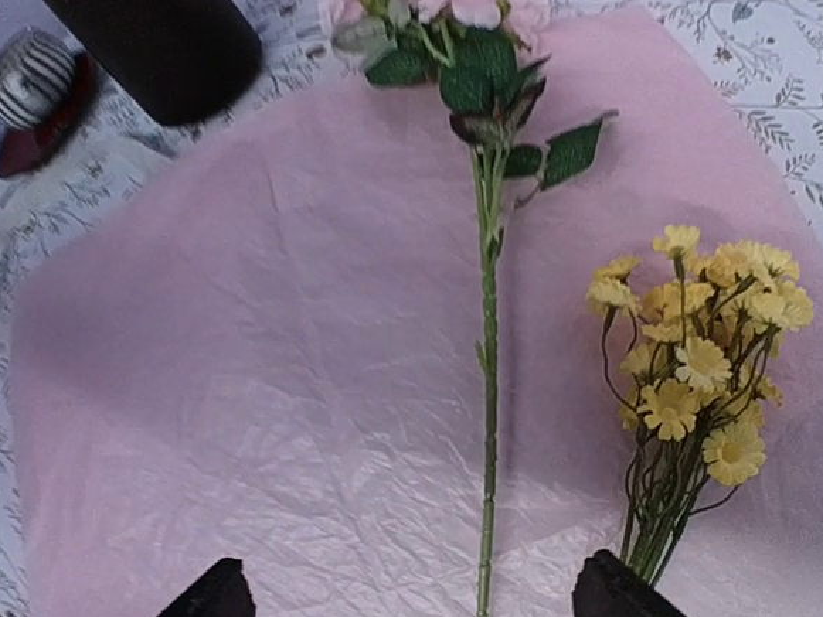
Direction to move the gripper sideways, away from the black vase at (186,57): right.
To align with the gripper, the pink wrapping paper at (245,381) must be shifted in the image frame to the right.
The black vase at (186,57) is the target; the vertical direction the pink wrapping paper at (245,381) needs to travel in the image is up.
